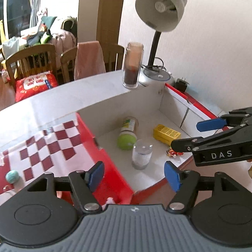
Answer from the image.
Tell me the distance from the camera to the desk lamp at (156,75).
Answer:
59.9 centimeters
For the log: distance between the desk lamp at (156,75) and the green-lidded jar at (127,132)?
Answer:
37.4 centimeters
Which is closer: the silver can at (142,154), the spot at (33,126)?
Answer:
the silver can at (142,154)
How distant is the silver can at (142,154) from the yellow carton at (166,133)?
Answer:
10.9 centimeters
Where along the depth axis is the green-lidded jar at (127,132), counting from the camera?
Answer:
34.0 centimeters
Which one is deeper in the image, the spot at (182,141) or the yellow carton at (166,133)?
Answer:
the yellow carton at (166,133)
